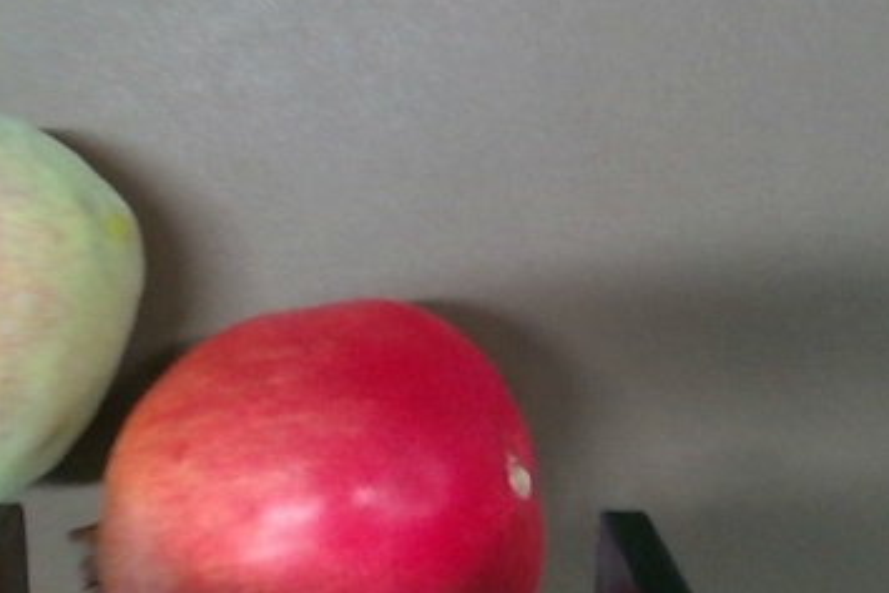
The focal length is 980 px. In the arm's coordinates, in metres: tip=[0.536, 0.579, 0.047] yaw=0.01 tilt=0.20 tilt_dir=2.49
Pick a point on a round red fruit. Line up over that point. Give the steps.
Round red fruit: pixel (325, 521)
Spot straight below the gripper: (321, 531)
Gap right in the picture ≈ 0.005 m
Gap up in the picture ≈ 0.008 m
Picture right, in the arm's axes = (cos(yaw), sin(yaw)) = (cos(0.01), sin(0.01)) = (1.000, 0.010)
Picture up, in the arm's axes = (-sin(yaw), cos(yaw)) = (-0.010, 1.000)
Move = gap right × picture right + gap up × picture up = 0.005 × (1.000, 0.010) + 0.008 × (-0.010, 1.000) = (0.005, 0.008) m
Goal = tip + move = (0.536, 0.579) + (0.005, 0.008) = (0.541, 0.587) m
Length of the move = √(0.005² + 0.008²) = 0.009 m
Lined up before moving (within 0.02 m)? 0.009 < 0.02, so yes
